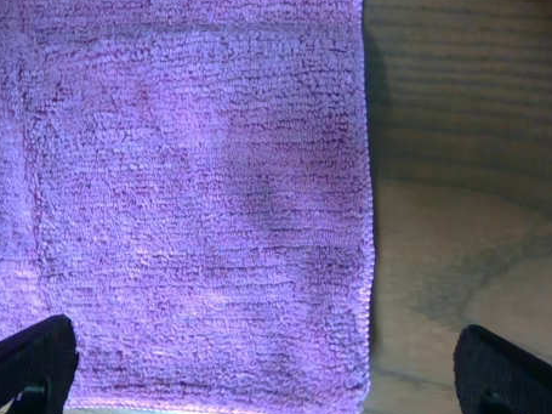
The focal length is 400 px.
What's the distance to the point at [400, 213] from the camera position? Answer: 0.155 m.
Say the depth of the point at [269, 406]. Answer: 0.169 m.
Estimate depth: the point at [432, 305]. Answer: 0.156 m.
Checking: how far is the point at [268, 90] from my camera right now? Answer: 0.157 m.
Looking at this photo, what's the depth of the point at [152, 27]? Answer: 0.161 m.
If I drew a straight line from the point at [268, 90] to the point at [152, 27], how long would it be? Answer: 0.056 m.
